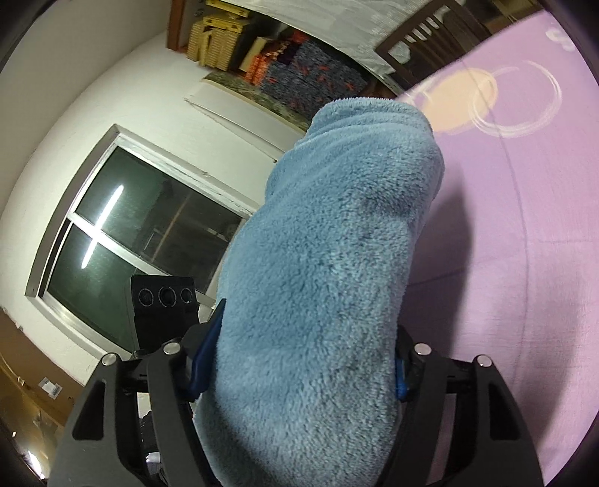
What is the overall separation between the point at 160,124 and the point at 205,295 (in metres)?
1.013

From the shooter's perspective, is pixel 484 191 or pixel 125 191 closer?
pixel 484 191

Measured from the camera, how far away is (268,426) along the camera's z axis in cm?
6.2

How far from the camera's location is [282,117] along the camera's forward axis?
1269 millimetres

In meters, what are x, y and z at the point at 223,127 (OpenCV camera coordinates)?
(-0.418, -0.683, 1.153)

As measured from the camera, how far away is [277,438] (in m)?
0.059

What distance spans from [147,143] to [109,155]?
0.294 m

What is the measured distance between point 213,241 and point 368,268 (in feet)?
4.080

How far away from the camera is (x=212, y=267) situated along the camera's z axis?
1.211 m

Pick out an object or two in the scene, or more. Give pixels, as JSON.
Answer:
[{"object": "lilac sheet", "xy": [524, 224]}]

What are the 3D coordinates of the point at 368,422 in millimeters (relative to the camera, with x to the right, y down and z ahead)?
(25, 61, 60)

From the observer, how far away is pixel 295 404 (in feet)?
0.209

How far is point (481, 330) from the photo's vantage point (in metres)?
0.112

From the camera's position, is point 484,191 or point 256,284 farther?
point 484,191

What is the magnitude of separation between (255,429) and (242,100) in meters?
1.489

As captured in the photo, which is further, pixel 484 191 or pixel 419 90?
pixel 419 90

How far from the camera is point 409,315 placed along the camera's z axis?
0.590ft

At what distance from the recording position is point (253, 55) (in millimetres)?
978
